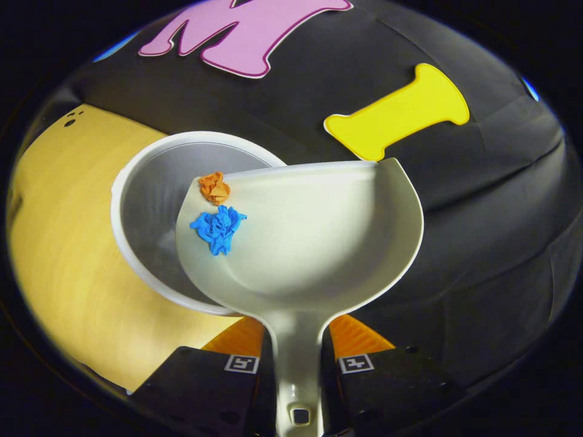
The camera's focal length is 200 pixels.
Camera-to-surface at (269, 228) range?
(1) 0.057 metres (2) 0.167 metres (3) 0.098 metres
(2)
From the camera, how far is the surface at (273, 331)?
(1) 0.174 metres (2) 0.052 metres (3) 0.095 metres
(3)
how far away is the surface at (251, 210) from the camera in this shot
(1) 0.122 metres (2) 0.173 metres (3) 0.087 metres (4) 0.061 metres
(2)
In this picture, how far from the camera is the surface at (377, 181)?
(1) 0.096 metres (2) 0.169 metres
(2)
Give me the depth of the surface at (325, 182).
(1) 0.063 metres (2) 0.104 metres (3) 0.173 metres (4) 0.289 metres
(3)
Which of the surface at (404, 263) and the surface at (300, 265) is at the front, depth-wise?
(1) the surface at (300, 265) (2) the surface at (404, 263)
(2)
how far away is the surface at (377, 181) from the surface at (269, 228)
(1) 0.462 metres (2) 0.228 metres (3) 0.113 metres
(3)
